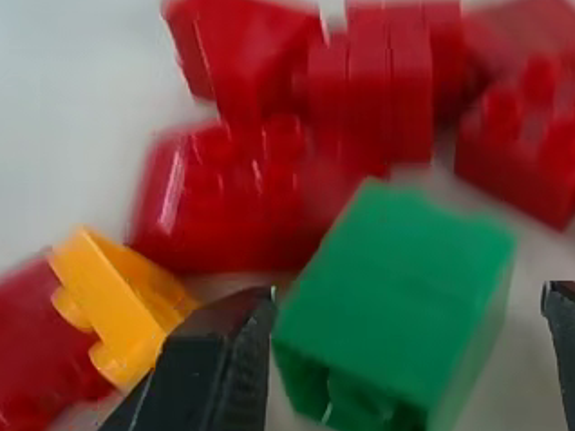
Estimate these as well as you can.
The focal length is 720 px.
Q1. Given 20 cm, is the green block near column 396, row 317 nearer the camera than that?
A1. yep

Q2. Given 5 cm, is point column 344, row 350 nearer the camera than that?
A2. nope

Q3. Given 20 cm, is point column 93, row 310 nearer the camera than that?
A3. yep

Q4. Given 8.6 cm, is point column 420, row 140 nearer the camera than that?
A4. nope

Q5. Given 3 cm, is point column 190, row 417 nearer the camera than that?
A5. nope

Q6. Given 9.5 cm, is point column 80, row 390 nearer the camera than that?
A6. nope

